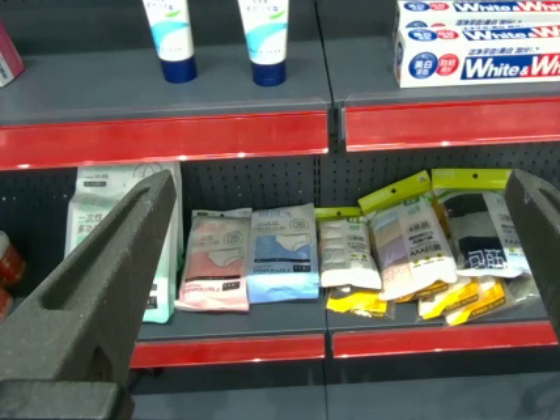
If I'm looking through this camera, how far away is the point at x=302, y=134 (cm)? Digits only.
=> 39.9
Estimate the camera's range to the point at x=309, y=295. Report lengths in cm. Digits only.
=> 73.2
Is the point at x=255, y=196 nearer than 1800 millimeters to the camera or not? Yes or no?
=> Yes
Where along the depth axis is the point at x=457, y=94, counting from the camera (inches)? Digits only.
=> 15.4
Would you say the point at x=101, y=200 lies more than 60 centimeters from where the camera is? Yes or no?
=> Yes
